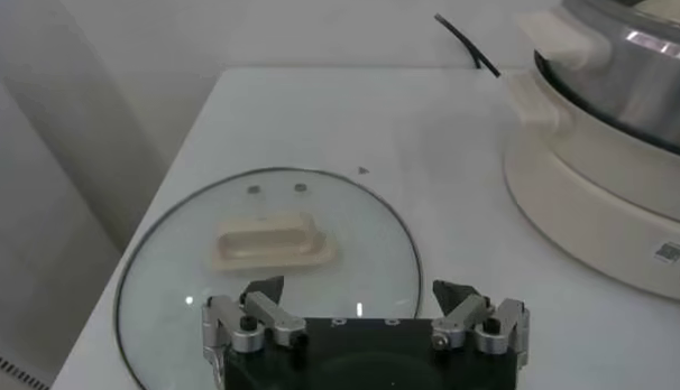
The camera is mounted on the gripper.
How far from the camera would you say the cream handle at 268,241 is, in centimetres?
32.9 centimetres
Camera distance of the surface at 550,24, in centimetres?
29.0 centimetres
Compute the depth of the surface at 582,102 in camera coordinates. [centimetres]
30.0 centimetres
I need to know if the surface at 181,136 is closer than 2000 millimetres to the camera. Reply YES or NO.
YES
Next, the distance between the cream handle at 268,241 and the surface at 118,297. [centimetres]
14.8 centimetres
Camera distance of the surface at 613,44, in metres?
0.264 metres
